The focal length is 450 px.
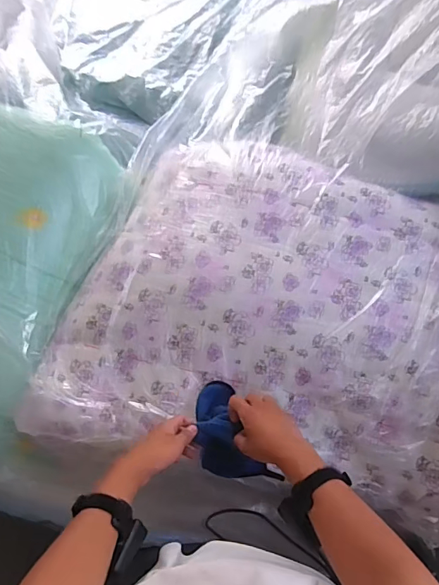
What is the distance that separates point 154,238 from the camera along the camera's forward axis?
2.824 ft

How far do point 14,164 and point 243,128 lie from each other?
17.24 inches

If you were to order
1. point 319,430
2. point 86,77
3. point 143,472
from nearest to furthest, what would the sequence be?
point 143,472
point 319,430
point 86,77

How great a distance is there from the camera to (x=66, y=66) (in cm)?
131.8

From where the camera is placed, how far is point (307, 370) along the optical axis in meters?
0.750

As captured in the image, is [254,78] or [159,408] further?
[254,78]

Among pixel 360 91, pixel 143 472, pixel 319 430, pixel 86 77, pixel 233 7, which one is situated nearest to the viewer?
pixel 143 472

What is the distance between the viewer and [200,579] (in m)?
0.424

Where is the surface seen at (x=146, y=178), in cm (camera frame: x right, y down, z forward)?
(-14.7, -22.8, 99.1)

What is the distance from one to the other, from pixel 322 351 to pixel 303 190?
0.306 metres

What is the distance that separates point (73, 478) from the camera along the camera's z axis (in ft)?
2.969

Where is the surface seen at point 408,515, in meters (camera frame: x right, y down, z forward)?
(0.326, 0.382, 0.700)

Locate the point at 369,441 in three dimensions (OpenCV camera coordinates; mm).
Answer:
(258, 256, 722)

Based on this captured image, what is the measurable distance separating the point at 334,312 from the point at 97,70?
3.180 feet

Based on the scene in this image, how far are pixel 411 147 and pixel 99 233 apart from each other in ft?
2.038

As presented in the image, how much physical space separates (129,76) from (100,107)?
0.365 feet

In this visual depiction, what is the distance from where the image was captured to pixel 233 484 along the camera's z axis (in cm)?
81.7

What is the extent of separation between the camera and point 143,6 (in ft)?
4.906

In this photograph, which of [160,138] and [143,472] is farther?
[160,138]

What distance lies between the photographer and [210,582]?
414 mm

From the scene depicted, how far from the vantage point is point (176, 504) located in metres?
0.835

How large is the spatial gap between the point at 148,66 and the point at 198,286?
2.712ft

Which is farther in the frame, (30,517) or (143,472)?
(30,517)
